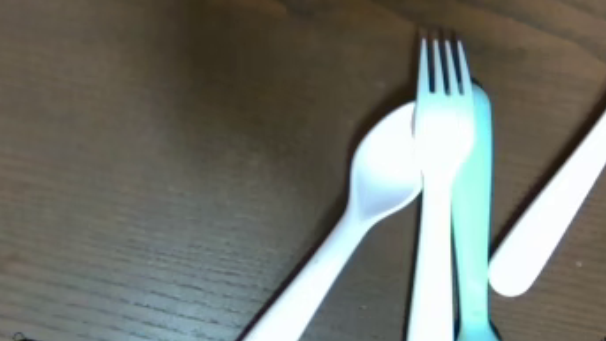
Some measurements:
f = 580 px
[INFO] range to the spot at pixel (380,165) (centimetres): 23.7
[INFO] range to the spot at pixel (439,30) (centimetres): 24.6
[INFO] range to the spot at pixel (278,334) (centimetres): 23.8
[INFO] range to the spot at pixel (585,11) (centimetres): 25.1
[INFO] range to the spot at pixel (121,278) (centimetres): 23.8
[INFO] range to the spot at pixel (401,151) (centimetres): 23.6
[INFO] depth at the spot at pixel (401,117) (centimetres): 23.5
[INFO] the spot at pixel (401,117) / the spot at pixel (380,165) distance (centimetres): 2.1
